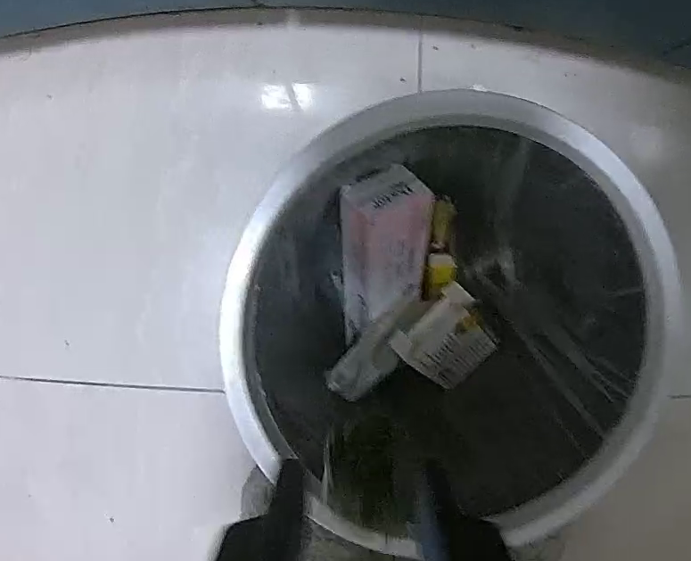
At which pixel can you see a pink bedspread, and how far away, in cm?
No pink bedspread in this image
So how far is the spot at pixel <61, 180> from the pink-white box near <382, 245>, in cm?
37.6 cm
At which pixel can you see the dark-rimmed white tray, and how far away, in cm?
Dark-rimmed white tray not visible
